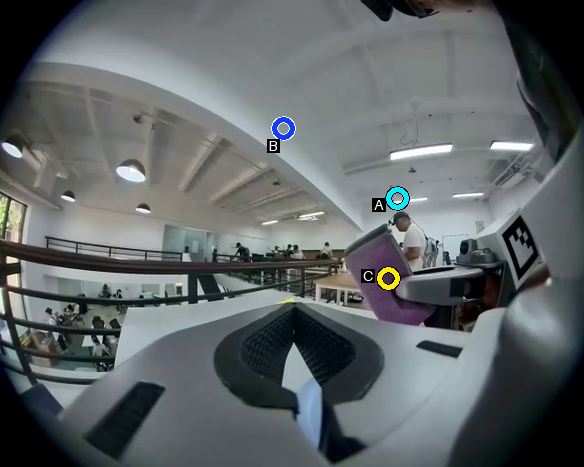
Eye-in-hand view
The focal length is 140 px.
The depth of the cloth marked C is 0.14 m.
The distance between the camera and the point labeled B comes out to 1.60 m.
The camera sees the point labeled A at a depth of 4.73 m.
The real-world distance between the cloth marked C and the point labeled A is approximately 6.39 m.
